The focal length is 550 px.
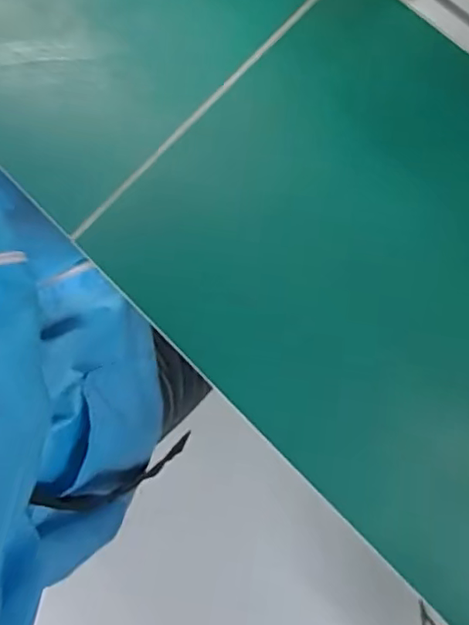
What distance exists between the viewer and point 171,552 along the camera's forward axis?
1.450 metres

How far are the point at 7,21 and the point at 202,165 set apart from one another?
0.191 meters

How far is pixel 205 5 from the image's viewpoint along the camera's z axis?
15.30 inches

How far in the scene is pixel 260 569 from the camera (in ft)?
4.517

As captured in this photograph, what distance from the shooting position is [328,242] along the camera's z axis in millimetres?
464

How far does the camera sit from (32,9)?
39.3 centimetres

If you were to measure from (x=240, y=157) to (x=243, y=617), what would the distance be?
1092 millimetres

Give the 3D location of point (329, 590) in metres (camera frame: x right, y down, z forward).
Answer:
(0.196, 0.516, 1.311)

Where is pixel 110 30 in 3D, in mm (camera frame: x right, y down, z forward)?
(-99, -220, 393)

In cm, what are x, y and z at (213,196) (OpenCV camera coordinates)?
(-1.8, -10.5, 46.9)

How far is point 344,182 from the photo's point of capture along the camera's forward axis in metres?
0.444

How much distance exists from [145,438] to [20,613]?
190 mm

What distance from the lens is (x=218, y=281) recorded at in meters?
0.485

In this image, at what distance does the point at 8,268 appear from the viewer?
1.050 feet

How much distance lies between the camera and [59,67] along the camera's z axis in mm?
387
